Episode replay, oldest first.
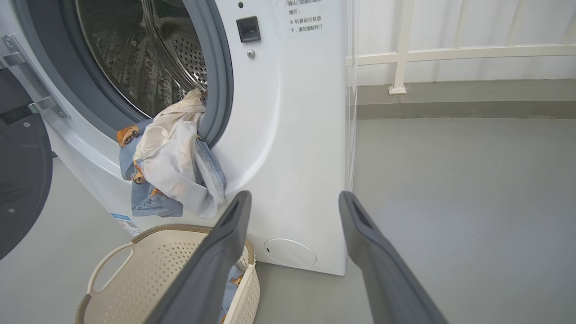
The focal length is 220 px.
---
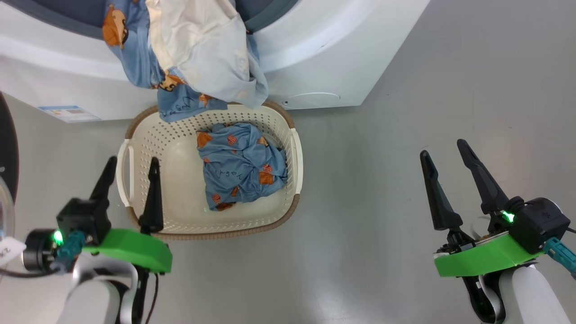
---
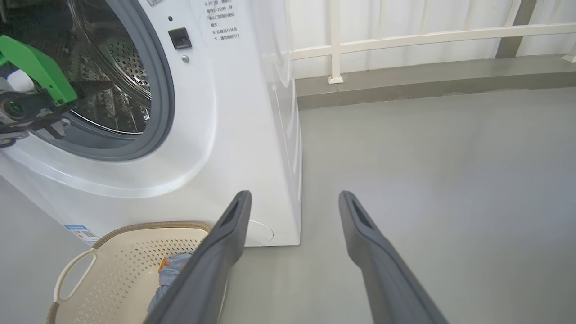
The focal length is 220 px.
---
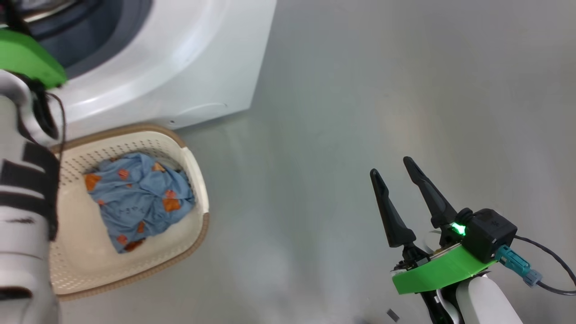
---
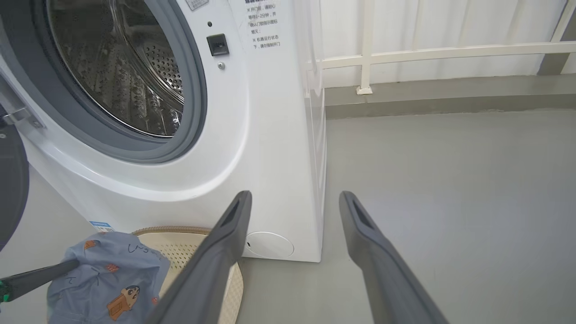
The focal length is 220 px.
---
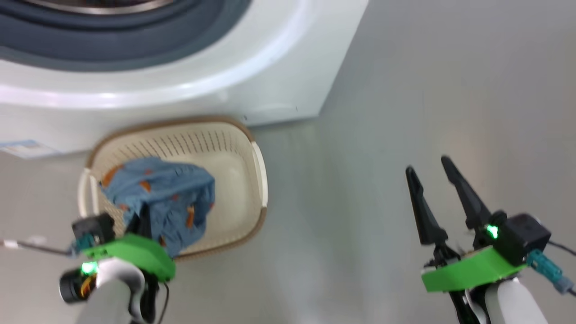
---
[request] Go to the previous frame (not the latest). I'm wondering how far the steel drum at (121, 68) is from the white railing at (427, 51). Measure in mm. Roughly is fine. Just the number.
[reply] 1038
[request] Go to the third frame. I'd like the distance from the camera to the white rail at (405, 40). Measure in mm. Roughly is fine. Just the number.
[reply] 890
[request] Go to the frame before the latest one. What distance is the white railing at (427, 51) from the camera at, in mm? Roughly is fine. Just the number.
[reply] 848
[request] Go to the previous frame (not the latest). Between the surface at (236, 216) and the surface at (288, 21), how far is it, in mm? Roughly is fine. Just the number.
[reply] 196
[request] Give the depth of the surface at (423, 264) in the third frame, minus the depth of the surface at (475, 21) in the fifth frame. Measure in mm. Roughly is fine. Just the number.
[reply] -347
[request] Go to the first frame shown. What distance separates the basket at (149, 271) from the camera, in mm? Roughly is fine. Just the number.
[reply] 462
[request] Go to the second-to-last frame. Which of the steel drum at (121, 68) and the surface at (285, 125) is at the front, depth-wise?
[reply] surface at (285, 125)
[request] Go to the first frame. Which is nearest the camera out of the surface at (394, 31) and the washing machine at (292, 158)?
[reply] washing machine at (292, 158)
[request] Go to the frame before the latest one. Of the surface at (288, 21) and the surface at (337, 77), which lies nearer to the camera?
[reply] surface at (288, 21)
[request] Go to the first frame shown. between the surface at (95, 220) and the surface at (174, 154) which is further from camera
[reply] surface at (95, 220)
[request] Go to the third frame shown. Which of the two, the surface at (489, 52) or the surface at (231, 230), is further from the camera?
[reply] surface at (489, 52)
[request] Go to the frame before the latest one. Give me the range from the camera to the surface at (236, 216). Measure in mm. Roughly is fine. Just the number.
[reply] 81
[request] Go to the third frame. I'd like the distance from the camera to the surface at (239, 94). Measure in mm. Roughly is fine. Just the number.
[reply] 269
